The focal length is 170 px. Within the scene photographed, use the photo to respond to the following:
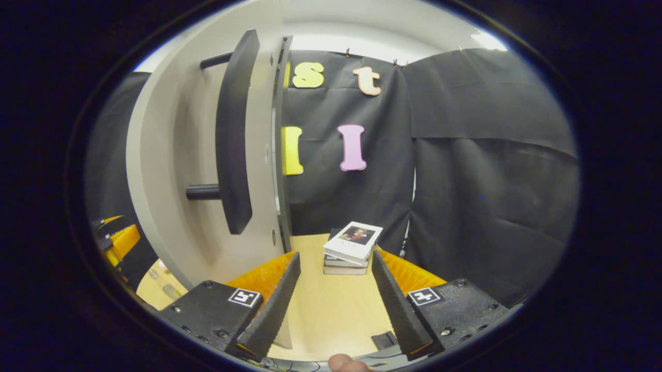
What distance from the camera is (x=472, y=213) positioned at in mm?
608

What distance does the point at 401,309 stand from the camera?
6.0 centimetres

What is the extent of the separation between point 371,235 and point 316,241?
0.290 metres

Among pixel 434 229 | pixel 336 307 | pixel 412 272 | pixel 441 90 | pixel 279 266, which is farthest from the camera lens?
pixel 434 229

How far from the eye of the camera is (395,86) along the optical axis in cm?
87.0

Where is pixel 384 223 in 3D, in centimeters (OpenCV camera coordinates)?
(34.2, 24.8, 102.8)

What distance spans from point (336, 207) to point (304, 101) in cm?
71.5

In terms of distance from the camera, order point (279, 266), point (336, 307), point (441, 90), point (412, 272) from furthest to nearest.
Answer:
point (441, 90) → point (336, 307) → point (279, 266) → point (412, 272)

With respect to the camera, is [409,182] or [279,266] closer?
[279,266]

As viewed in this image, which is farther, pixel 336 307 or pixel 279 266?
pixel 336 307

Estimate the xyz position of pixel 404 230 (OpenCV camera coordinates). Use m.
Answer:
(0.525, 0.337, 1.100)

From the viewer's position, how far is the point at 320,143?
86.1 centimetres

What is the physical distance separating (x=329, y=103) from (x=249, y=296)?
100.0 cm

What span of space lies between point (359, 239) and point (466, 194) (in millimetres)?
608

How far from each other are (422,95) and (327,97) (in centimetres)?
59.9

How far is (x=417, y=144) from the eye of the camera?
2.968ft

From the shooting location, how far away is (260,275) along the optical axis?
99 mm

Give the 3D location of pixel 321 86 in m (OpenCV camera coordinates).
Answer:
(-0.062, -0.706, 0.808)

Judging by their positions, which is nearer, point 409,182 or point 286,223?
point 286,223

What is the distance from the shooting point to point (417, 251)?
3.375 feet

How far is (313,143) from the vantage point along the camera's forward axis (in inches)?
33.65

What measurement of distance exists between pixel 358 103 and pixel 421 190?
0.726 meters

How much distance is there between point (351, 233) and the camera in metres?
0.669
